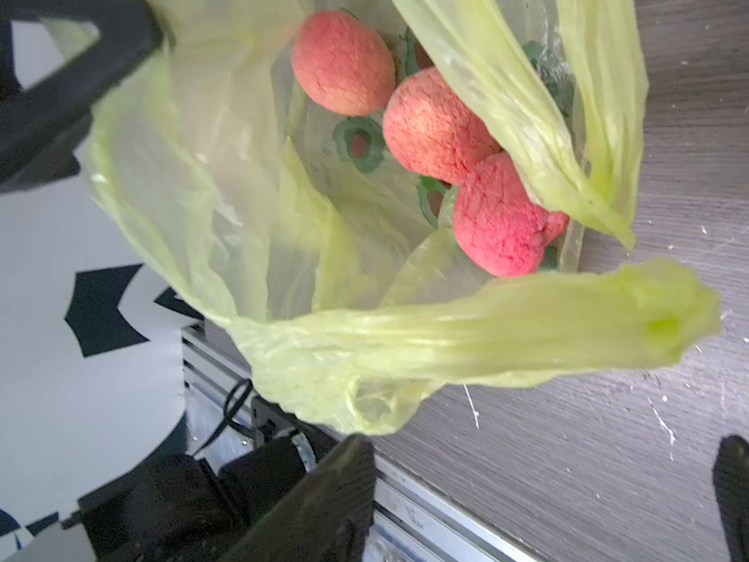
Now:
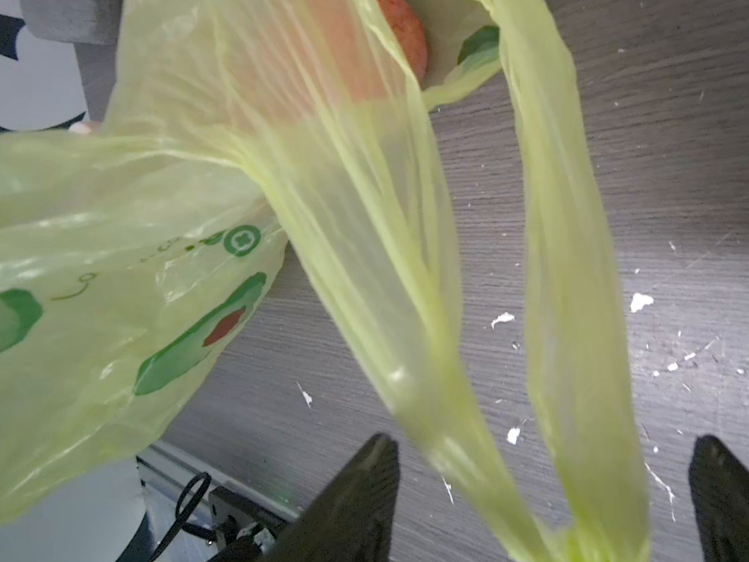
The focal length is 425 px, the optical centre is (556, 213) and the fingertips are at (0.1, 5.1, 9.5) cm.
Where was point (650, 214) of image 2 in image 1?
[689, 201]
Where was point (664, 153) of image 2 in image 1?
[708, 152]
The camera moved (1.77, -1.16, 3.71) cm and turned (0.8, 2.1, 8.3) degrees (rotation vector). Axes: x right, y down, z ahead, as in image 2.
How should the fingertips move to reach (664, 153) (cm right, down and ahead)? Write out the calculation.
Match in image 1: (708, 152)
Lens distortion: small
Without the rotation = (708, 152) rotated by (-0.8, -2.1, -8.3) degrees = (681, 139)
Disparity in x = 681 - 664 = 17 px
Pixels from centre = 681 - 556 = 125 px
Depth = (focal length × move right - pixels from centre × move ahead) / disparity = (425 × 1.77 - 125 × 3.71) / 17 = (752.25 - 463.75) / 17 = 288.5 / 17 = 17.0 cm
Right of the camera ≈ 4.3 cm
Down from the camera ≈ -2.2 cm
Offset = (right, down, depth) - fingertips = (4.3, -2.2, 17.0) - (0.1, 5.1, 9.5) = (4.2, -7.3, 7.5) cm
Is that point where the fingertips would close? no
